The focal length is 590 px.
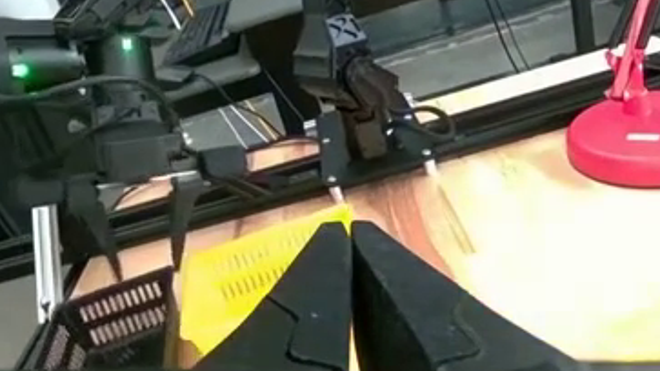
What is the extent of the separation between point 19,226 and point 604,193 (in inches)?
112.60

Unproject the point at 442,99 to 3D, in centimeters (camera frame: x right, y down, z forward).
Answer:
(15.4, -12.0, 81.4)

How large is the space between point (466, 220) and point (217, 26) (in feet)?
2.668

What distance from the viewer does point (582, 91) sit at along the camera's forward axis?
681mm

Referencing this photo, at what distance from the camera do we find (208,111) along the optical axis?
40.05 inches

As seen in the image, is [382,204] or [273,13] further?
[273,13]

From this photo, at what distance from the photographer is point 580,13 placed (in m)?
2.590

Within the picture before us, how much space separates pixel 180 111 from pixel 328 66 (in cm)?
48.1

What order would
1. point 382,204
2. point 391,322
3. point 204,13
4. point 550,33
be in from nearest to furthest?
point 391,322, point 382,204, point 204,13, point 550,33

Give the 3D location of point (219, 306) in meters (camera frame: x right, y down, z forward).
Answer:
(-0.100, 0.107, 0.525)

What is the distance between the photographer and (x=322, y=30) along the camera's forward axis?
0.595 metres

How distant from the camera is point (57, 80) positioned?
421 millimetres

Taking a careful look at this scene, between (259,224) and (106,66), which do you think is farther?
(259,224)

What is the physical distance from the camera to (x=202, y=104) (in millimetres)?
1008

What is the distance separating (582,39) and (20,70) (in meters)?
2.667

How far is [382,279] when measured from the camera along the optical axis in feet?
0.264

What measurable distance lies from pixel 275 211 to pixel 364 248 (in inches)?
22.94

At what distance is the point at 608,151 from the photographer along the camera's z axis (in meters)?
0.548

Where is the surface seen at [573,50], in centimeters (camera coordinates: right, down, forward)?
(121.7, -68.3, 296.6)

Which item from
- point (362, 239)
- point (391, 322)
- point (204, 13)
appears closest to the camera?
point (391, 322)

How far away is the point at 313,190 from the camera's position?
0.671 m

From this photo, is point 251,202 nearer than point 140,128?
No
